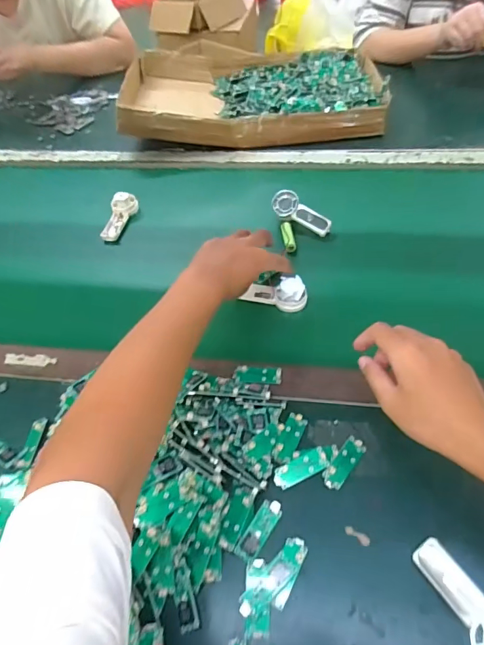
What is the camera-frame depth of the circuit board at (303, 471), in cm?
39.8
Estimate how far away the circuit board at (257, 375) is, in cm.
46.4
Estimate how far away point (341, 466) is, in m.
0.395
